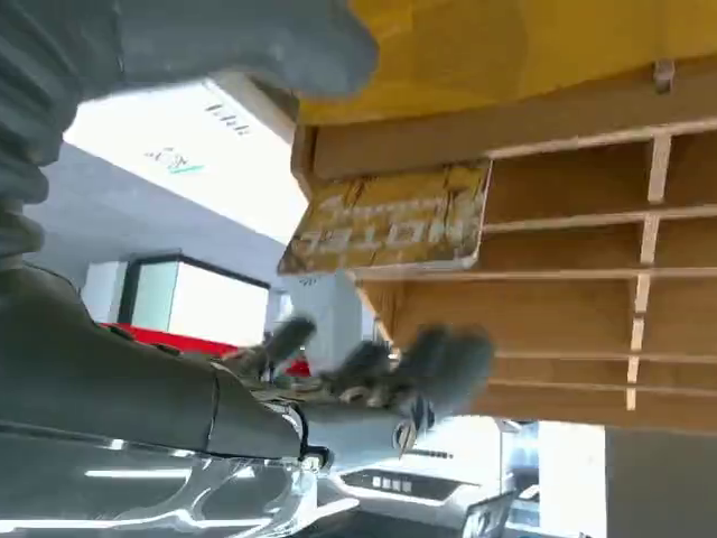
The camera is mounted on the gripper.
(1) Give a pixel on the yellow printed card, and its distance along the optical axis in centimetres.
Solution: (389, 229), 13.0cm
